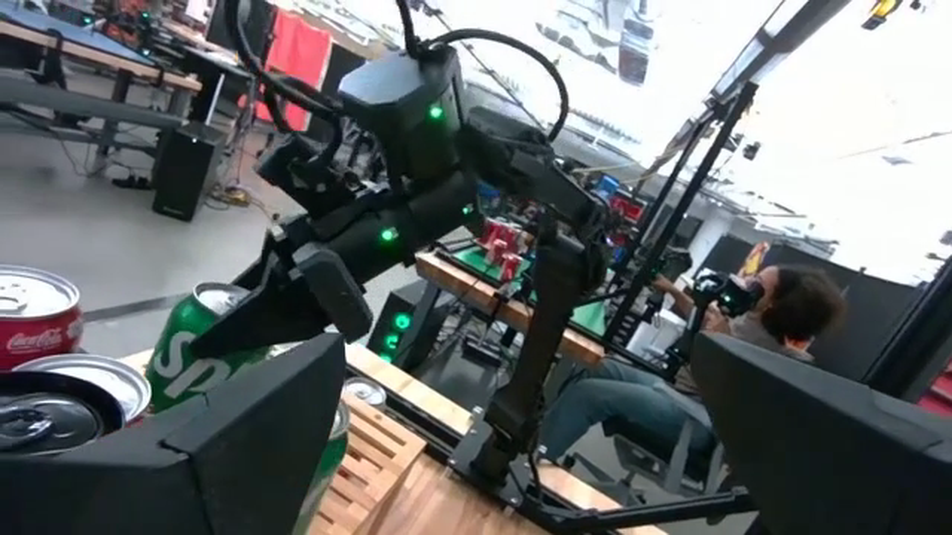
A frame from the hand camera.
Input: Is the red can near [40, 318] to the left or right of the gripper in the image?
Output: left
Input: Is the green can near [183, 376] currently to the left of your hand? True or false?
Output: True.
